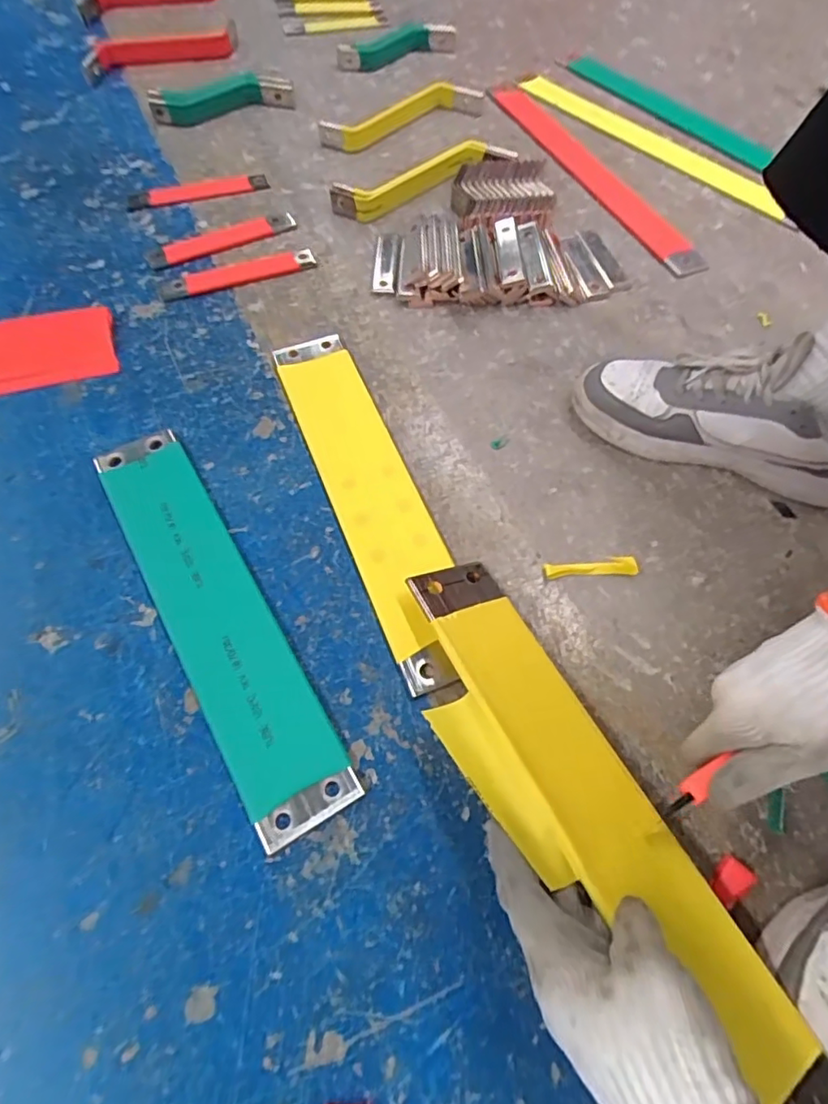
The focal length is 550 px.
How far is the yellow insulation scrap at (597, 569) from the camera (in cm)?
49.8
